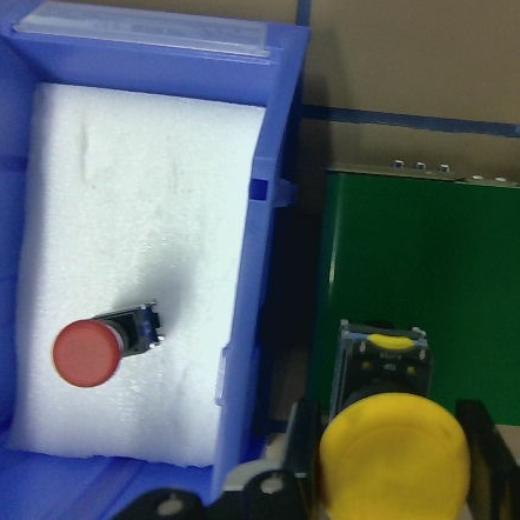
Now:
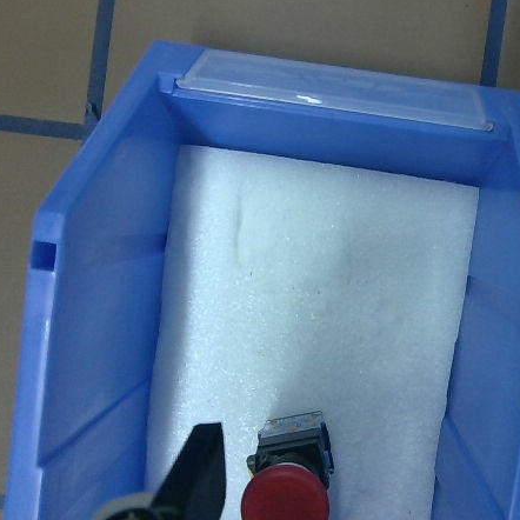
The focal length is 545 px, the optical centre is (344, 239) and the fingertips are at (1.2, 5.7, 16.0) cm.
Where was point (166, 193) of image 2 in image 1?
[23, 124]
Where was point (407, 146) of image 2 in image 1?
[210, 74]
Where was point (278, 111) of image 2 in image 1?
[100, 47]
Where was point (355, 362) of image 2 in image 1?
[182, 258]
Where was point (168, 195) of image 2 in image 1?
[26, 126]
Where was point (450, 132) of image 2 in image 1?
[239, 60]
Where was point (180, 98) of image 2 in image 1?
[19, 40]
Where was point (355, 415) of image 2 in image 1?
[185, 302]
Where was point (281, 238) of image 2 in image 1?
[119, 157]
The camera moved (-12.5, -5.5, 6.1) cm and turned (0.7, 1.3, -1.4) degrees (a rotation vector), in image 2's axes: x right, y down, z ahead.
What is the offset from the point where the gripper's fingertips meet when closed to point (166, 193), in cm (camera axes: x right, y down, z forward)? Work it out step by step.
Same point in image 1: (23, 124)
Lens distortion: small
With the camera's turn undone = (23, 124) rotated by (-0.7, -1.3, 1.4) degrees = (10, 121)
Parallax in x = 10 - 166 = -156 px
Pixels from centre = 10 - 344 = -334 px
Depth = (focal length × move right - pixels from centre × move ahead) / parallax = (545 × (-12.5) - (-334) × 6.1) / (-156) = (-6812.5 - (-2037.4)) / (-156) = -4775.1 / (-156) = 30.6 cm
Right of the camera = (x - centre x) × depth / focal length = (166 - 344) × 30.6 / 545 = -10.0 cm
Down from the camera = (y - centre y) × depth / focal length = (193 - 239) × 30.6 / 545 = -2.6 cm
Offset = (right, down, depth) - fingertips = (-10.0, -2.6, 30.6) - (1.2, 5.7, 16.0) = (-11.2, -8.3, 14.6) cm
Is that point where the fingertips would close? no
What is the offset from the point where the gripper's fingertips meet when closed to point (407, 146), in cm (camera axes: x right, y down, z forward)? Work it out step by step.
Same point in image 1: (210, 74)
Lens distortion: small
With the camera's turn undone = (210, 74) rotated by (-0.7, -1.3, 1.4) degrees = (201, 77)
Parallax in x = 201 - 407 = -206 px
Pixels from centre = 201 - 344 = -143 px
Depth = (focal length × move right - pixels from centre × move ahead) / parallax = (545 × (-12.5) - (-143) × 6.1) / (-206) = (-6812.5 - (-872.3)) / (-206) = -5940.2 / (-206) = 28.8 cm
Right of the camera = (x - centre x) × depth / focal length = (407 - 344) × 28.8 / 545 = 3.3 cm
Down from the camera = (y - centre y) × depth / focal length = (146 - 239) × 28.8 / 545 = -4.9 cm
Offset = (right, down, depth) - fingertips = (3.3, -4.9, 28.8) - (1.2, 5.7, 16.0) = (2.1, -10.6, 12.8) cm
Is that point where the fingertips would close? no
